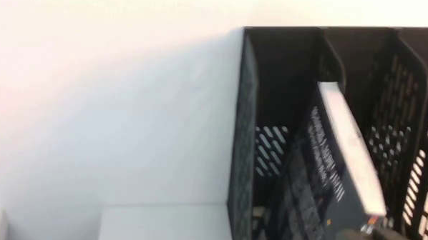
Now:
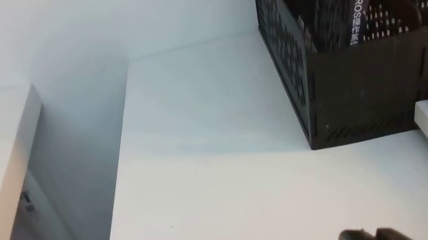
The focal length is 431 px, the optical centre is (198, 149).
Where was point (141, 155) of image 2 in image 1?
out of view
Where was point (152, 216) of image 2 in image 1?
out of view
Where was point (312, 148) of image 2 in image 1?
out of view
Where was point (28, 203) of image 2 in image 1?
out of view
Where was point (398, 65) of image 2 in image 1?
out of view
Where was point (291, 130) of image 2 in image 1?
out of view
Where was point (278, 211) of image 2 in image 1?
out of view
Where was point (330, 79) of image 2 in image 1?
out of view
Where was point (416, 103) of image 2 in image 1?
out of view
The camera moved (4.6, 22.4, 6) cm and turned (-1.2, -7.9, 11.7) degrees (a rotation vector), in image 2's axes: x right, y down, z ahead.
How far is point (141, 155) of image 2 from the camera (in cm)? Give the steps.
Same point in image 1: out of view, so can't triangulate
Depth by eye ≈ 40.1 cm
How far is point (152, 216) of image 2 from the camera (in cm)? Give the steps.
Same point in image 1: out of view, so can't triangulate
Depth by eye ≈ 33.6 cm
